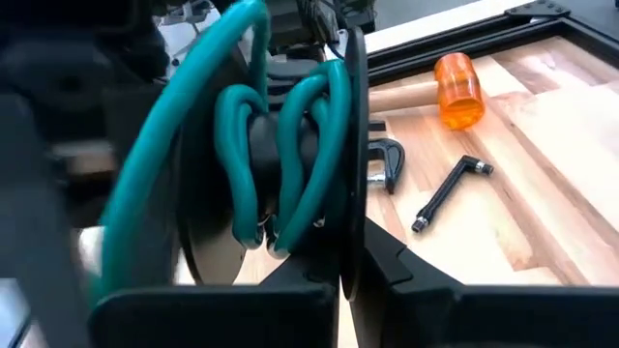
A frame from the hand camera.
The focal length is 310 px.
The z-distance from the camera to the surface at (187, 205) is 8 cm.
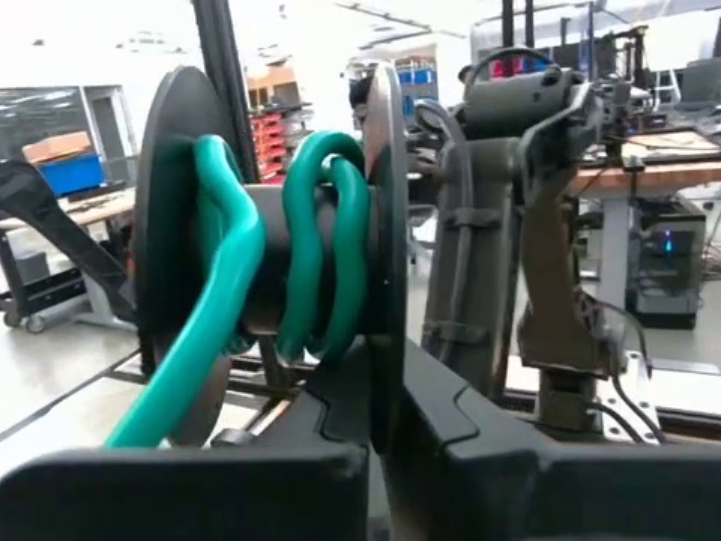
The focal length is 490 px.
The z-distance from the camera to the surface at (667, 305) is 242 cm.
